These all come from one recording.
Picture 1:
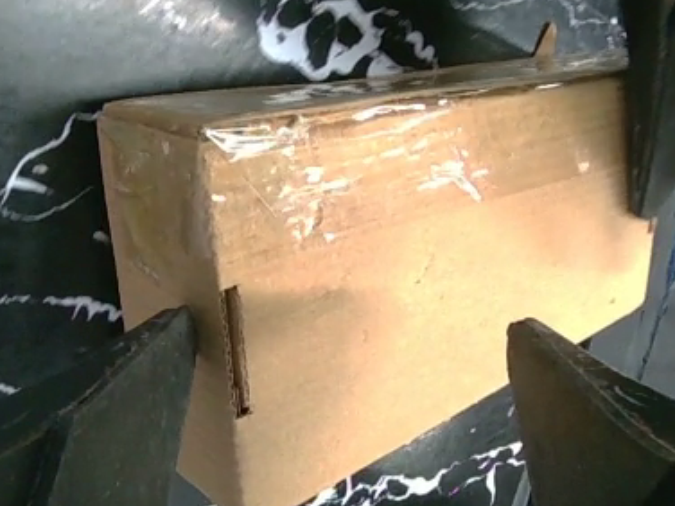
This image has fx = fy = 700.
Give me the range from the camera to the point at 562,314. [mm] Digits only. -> 228
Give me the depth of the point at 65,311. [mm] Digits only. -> 183
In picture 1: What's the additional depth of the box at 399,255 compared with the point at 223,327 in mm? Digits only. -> 27
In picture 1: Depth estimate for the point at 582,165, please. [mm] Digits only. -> 212
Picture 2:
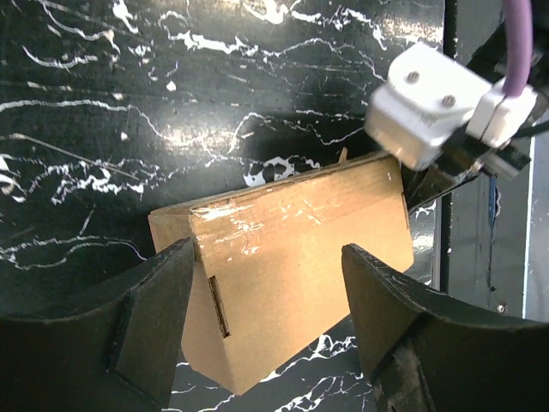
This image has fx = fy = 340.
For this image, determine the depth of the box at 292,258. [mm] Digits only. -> 189
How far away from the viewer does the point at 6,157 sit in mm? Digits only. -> 207
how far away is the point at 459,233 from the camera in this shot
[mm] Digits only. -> 355
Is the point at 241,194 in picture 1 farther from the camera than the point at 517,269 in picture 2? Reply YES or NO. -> NO
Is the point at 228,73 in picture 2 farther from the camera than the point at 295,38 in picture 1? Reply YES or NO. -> YES
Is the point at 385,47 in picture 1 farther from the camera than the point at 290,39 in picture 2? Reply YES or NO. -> NO
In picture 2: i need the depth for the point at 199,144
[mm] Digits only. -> 249
